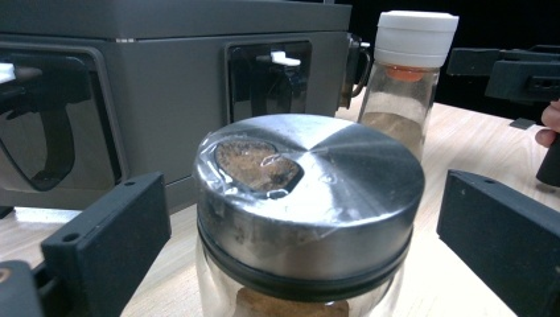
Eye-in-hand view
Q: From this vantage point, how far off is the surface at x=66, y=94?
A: 12.1 cm
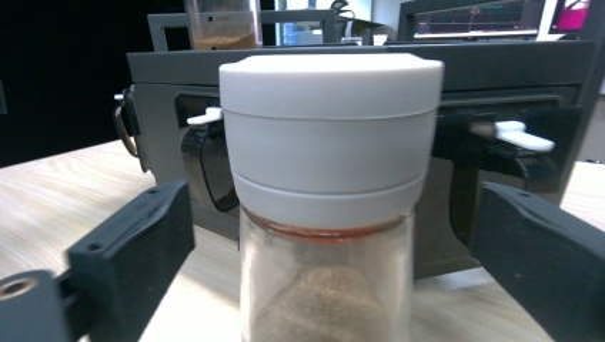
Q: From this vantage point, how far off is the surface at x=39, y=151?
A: 111.0 cm
